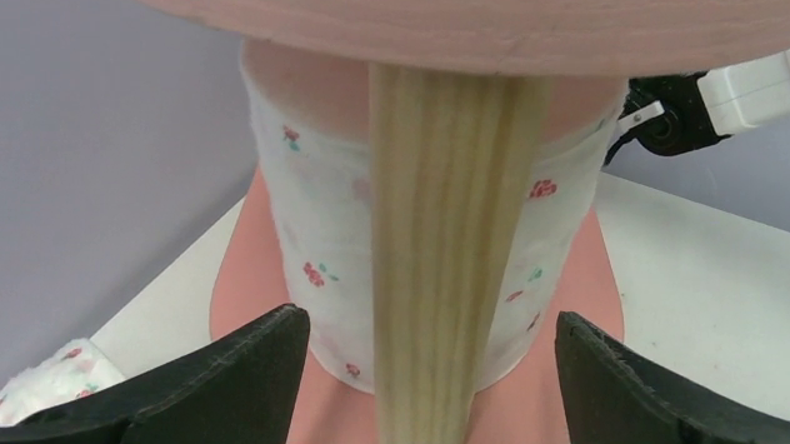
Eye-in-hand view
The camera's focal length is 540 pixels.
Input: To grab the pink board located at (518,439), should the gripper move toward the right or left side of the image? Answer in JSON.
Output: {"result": "right"}
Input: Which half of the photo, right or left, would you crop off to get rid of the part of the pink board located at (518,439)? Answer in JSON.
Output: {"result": "right"}
